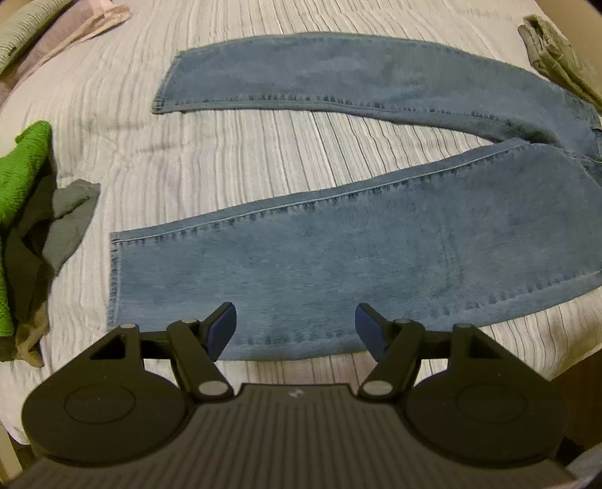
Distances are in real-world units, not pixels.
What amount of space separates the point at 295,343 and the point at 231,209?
169mm

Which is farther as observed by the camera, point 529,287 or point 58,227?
point 58,227

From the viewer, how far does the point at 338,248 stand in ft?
0.999

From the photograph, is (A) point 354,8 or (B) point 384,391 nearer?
(B) point 384,391

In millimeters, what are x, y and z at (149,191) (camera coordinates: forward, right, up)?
(353, -212, 74)

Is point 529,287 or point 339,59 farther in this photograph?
point 339,59

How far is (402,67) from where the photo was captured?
1.223 feet

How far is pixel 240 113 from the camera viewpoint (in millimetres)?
381

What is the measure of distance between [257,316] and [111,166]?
1.122 ft

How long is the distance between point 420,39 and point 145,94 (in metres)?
0.515

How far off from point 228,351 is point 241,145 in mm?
262

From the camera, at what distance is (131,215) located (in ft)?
1.117

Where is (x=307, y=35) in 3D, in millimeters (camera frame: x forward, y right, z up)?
(403, 13, 370)

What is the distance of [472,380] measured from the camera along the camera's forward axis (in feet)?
0.192

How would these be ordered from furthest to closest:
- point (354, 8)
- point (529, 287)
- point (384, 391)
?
1. point (354, 8)
2. point (529, 287)
3. point (384, 391)

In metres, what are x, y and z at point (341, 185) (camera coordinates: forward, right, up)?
(0.323, 0.048, 0.068)

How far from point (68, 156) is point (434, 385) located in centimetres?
59.3

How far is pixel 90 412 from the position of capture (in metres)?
0.043

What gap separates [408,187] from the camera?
1.018 ft

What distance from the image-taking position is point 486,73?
0.360m

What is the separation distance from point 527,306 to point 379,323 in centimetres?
29.0

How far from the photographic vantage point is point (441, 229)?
299 millimetres

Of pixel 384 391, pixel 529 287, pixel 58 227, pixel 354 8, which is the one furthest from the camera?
pixel 354 8
